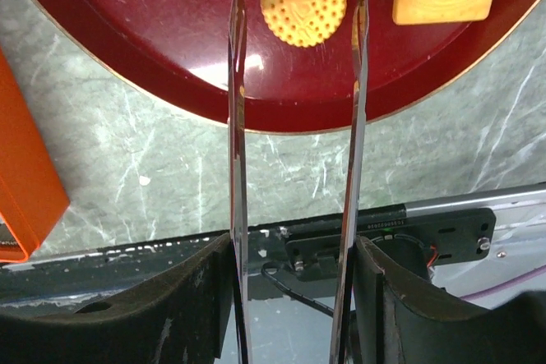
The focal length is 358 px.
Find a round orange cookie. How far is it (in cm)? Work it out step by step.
Location: (303, 18)
Opposite edges: (266, 23), (341, 23)
Size in pixels = 341 − 266 = 75 px
Actual size ≈ 4.3 cm
Depth = focal length × actual size / size in pixels = 358 × 4.3 / 75 = 20.5 cm
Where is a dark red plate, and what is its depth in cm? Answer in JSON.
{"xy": [201, 57], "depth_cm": 23.1}
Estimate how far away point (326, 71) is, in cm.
24.0
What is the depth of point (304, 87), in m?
0.247
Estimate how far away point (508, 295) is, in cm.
41.7
